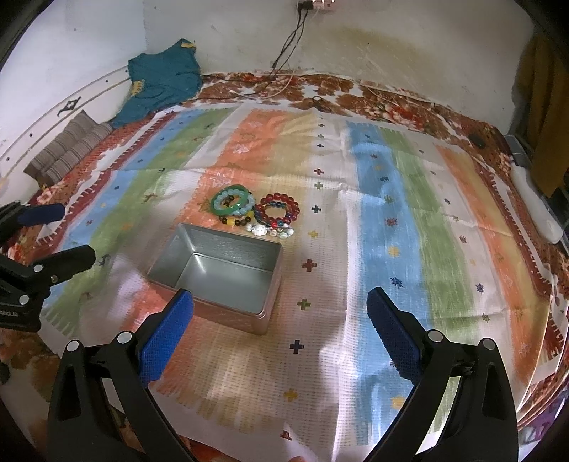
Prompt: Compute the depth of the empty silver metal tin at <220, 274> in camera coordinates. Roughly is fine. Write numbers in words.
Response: Eleven inches

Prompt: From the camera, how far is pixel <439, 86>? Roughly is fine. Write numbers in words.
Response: Twenty-six inches

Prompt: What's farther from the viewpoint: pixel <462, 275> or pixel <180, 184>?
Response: Pixel <180, 184>

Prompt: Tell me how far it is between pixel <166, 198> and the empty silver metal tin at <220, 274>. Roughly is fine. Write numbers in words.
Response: Eight inches

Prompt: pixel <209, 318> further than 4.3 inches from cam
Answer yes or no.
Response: Yes

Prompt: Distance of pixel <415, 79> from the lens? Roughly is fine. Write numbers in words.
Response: Twenty-eight inches

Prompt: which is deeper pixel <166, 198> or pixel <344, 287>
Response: Pixel <166, 198>

